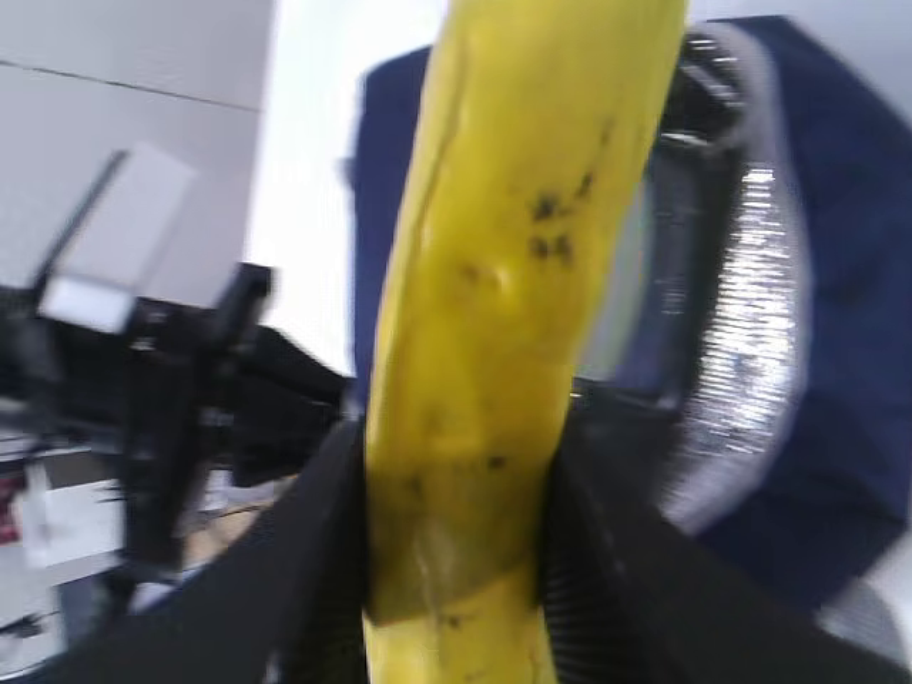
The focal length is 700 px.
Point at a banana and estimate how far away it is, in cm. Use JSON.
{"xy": [543, 100], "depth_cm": 8.1}
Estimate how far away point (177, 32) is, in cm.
78.0
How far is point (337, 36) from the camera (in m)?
0.598
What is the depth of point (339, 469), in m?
0.096
